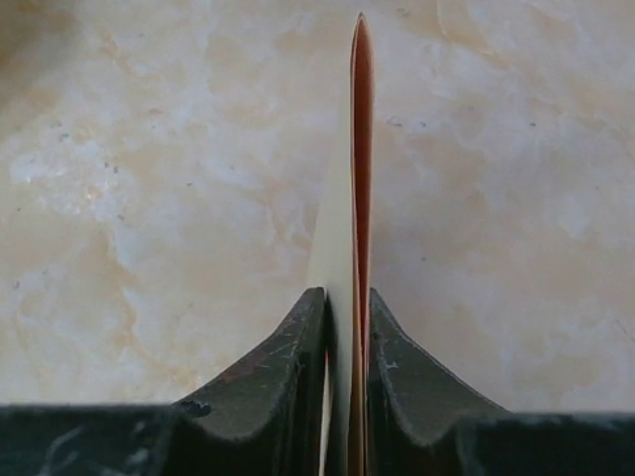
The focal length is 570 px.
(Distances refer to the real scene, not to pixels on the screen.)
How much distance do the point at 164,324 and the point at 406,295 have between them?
0.099m

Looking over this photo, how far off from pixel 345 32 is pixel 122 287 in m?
0.160

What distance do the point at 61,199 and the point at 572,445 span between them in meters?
0.245

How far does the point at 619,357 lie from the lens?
23.5 cm

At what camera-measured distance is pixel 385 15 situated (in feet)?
0.936

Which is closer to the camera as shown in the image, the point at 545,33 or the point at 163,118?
the point at 163,118

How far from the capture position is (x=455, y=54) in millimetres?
280

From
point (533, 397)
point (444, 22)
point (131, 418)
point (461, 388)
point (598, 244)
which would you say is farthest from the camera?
point (444, 22)

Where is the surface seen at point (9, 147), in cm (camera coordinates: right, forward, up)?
(-13.1, 25.0, 3.9)

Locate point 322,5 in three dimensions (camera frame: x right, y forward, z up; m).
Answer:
(0.003, 0.285, 0.118)

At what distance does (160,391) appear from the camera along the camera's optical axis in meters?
0.221

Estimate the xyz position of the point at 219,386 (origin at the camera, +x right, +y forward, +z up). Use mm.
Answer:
(-15, 88, -22)

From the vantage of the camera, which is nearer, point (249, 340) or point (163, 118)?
point (249, 340)

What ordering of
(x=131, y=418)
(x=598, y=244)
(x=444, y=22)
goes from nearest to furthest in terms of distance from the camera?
(x=131, y=418), (x=598, y=244), (x=444, y=22)

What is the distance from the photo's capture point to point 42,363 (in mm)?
222

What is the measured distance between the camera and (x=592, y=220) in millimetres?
255

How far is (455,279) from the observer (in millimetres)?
242

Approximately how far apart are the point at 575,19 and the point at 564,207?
0.113 meters

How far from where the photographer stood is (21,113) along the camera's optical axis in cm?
25.6

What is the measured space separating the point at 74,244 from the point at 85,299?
24mm

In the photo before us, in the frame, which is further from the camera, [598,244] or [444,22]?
[444,22]

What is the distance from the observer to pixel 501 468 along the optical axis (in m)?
0.032

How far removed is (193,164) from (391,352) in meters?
0.174
